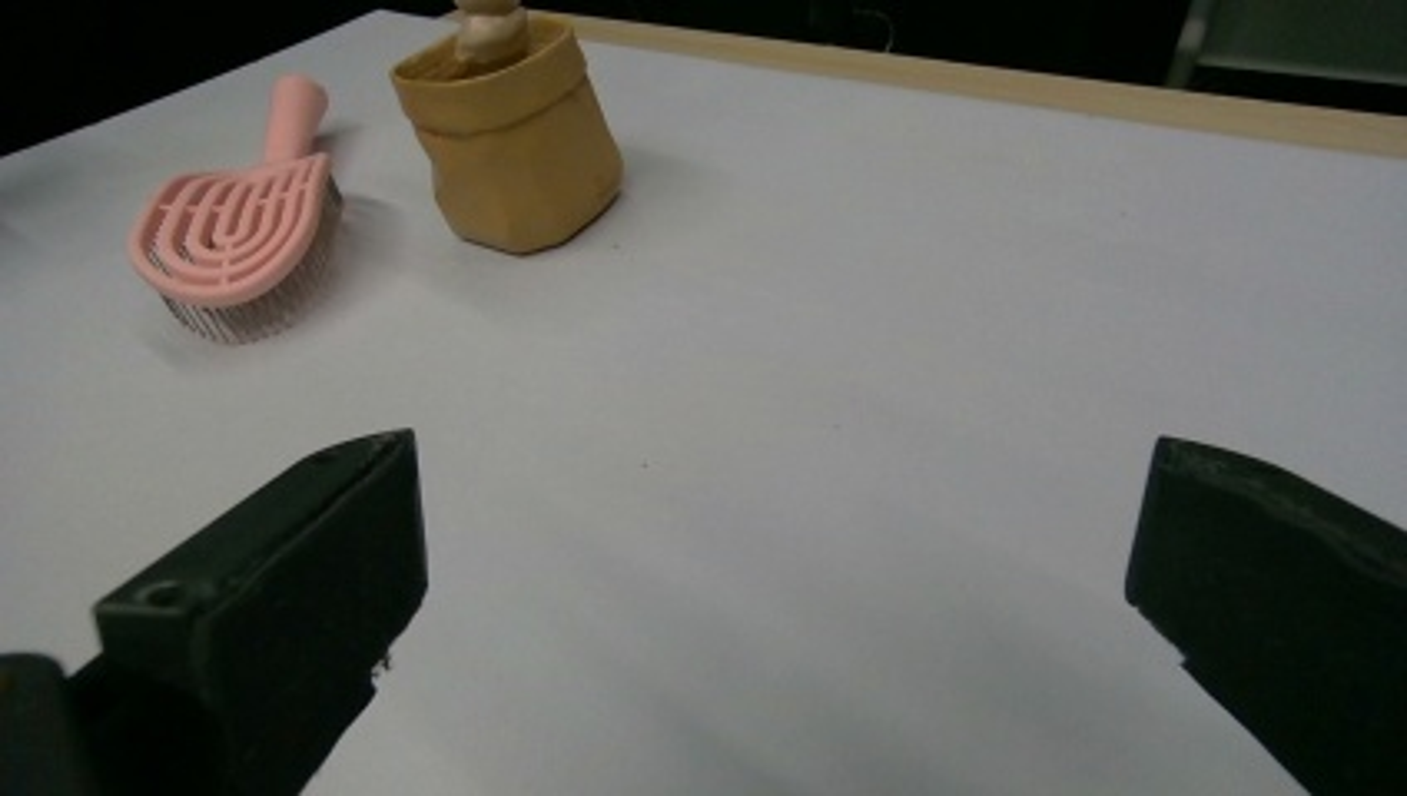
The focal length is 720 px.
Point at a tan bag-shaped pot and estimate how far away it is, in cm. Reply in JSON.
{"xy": [509, 124], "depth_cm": 27.5}
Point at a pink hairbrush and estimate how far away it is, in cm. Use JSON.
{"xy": [230, 233], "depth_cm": 30.2}
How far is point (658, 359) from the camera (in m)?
0.26
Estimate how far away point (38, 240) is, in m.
0.39
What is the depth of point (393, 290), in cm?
31.0
